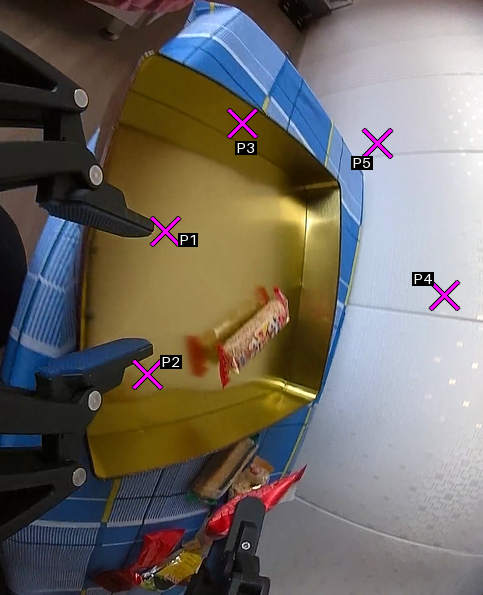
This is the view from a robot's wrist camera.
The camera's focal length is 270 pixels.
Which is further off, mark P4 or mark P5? mark P5
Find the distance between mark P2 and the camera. about 19.8 cm
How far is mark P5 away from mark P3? about 56.5 cm
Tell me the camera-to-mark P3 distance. about 20.5 cm
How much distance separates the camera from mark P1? about 19.7 cm
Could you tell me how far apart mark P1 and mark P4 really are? about 46.5 cm
